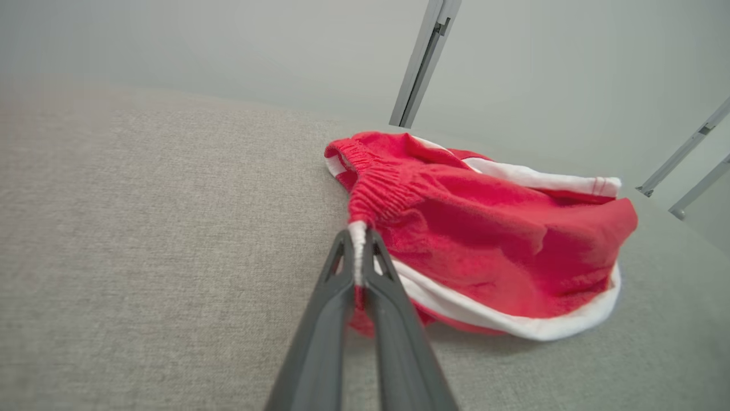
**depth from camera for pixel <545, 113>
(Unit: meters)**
Estimated at 0.763 m.

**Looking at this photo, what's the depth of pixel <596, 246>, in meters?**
0.175 m or so.

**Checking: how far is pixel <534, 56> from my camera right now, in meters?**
About 0.659 m.

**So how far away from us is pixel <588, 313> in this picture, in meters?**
It's 0.182 m away.

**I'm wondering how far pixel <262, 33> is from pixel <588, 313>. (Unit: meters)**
0.656 m

